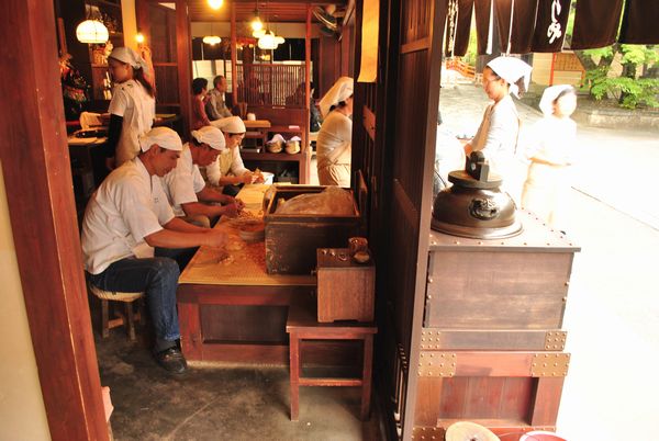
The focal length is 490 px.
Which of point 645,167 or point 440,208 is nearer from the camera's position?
point 440,208

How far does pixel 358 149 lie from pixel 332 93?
813mm

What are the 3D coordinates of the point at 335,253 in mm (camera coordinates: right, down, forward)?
(39, 219, 3229)

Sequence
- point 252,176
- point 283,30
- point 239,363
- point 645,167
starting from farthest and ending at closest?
point 283,30
point 645,167
point 252,176
point 239,363

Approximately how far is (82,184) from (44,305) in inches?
284

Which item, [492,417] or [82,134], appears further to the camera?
[82,134]

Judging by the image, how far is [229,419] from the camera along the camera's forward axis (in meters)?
3.29

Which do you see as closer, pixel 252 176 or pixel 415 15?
pixel 415 15

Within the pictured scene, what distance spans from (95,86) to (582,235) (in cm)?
1055

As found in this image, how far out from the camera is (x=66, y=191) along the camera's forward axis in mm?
1587

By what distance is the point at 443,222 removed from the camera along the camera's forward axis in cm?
285

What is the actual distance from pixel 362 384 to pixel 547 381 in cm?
113

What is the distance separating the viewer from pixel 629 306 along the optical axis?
535 cm

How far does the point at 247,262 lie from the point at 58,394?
2297mm

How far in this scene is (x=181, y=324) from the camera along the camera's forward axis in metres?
3.78

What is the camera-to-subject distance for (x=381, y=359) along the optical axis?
3723mm

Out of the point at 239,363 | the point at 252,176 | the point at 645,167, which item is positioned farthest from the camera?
the point at 645,167

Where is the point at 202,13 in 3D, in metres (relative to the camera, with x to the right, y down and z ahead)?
(-3.63, -5.92, 14.13)

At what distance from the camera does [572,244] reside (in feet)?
8.63

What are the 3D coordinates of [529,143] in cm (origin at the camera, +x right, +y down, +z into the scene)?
(247, -95, 609)

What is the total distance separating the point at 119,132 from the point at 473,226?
18.6 feet

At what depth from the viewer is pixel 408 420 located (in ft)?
8.77

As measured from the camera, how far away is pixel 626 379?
3982 mm
